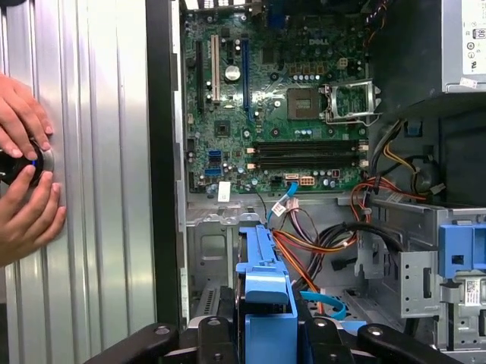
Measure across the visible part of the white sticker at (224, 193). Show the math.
Actual span ≈ 2.5 cm
Edge pixels: (224, 181), (224, 202)
Span in the image = 202 − 181 = 21 px
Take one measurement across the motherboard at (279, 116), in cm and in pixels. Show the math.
Actual span ≈ 23.3 cm
Edge pixels: (278, 16), (280, 190)
Span in the image = √((280 − 278)² + (190 − 16)²) = 174 px
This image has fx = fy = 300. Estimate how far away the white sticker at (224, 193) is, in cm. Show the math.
Distance from the camera = focal length × actual span / span in the image = 300 × 2.5 / 21 = 35.7 cm
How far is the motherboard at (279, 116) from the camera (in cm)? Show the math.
Distance from the camera = focal length × actual span / span in the image = 300 × 23.3 / 174 = 40.2 cm
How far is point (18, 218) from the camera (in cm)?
37.6
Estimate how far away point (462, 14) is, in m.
0.264
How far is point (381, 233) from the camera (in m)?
0.338
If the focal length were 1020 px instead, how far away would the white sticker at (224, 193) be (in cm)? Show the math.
Distance from the camera = focal length × actual span / span in the image = 1020 × 2.5 / 21 = 121.4 cm
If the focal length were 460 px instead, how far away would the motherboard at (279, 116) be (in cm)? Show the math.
Distance from the camera = focal length × actual span / span in the image = 460 × 23.3 / 174 = 61.6 cm
